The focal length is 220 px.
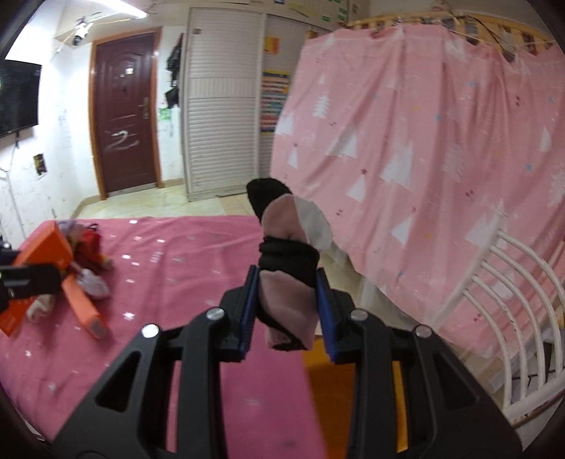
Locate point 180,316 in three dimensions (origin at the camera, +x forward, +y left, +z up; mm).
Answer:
(178, 102, -91)

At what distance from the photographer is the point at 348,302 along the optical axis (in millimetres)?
92

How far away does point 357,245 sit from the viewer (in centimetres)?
104.2

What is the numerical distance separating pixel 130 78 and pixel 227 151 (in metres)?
1.619

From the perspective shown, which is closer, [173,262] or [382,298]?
[173,262]

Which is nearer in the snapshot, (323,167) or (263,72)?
(323,167)

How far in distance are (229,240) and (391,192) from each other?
2.745ft

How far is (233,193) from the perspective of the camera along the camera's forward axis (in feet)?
7.457

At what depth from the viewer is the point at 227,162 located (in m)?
2.092

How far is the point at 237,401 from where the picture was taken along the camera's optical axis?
4.57 inches

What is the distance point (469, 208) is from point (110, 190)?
10.917 feet

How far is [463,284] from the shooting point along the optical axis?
0.318m

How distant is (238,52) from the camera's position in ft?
5.100

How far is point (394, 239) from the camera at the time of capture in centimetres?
86.8

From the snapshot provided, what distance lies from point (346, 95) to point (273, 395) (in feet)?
4.307

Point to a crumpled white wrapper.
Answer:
(94, 286)

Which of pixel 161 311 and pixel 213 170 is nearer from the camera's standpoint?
pixel 161 311

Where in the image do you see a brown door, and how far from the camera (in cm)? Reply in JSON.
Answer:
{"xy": [124, 117], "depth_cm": 179.4}

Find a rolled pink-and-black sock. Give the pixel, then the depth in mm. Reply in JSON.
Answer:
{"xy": [287, 268], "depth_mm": 113}

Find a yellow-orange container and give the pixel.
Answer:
[349, 388]

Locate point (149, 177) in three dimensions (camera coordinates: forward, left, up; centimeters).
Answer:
(228.9, 172.1, 56.9)
